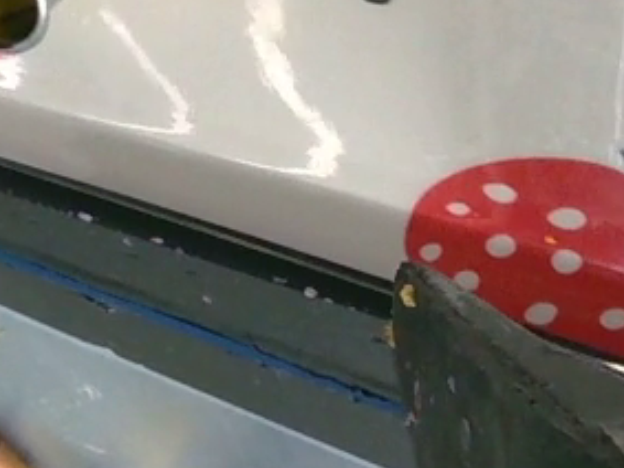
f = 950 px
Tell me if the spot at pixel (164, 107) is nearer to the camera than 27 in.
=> Yes
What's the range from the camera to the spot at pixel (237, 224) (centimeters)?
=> 31.3 cm
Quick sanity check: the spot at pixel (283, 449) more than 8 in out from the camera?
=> Yes
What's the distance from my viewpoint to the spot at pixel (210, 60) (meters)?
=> 0.252 m
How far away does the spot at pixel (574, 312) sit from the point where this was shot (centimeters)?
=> 26.0 cm
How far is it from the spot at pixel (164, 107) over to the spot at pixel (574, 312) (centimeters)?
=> 12.8 cm
